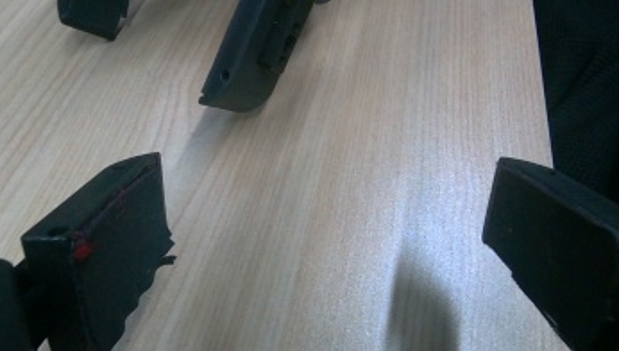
Prompt: How far from the camera would you say the spot at pixel 313,276 is (millimeters)? Reply in plain English.
Response: It's about 116 millimetres away.

Prompt: How far from the camera would you say the spot at pixel 68,85 is (millimeters)? Reply in plain English.
Response: It's about 147 millimetres away.

Prompt: How far from the camera would you say the spot at pixel 376,224 is (millimeters)? Reply in plain English.
Response: It's about 127 millimetres away.

Prompt: How far from the camera would you say the spot at pixel 514,271 is (millimeters)? Reply in plain English.
Response: It's about 89 millimetres away.

Prompt: How far from the camera would you say the spot at pixel 560,49 is (millimeters)? Reply in plain English.
Response: It's about 226 millimetres away.

Prompt: How far from the camera would you say the spot at pixel 510,251 is (millimeters)? Reply in plain English.
Response: It's about 89 millimetres away.

Prompt: Tell me the distance between the camera and the spot at pixel 566,165. Measure in millimeters. Reply in plain English.
Response: Looks like 205 millimetres.

